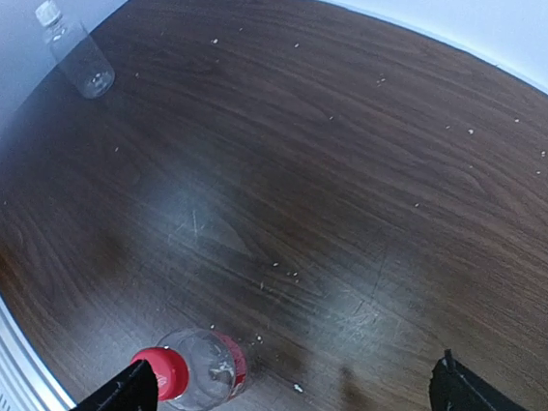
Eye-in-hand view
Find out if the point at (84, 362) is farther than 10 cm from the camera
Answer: Yes
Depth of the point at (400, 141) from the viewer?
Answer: 36.3 cm
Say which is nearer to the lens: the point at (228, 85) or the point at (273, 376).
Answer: The point at (273, 376)
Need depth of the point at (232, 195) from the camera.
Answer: 36.5 cm
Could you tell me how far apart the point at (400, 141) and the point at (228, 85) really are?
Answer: 24.5 cm
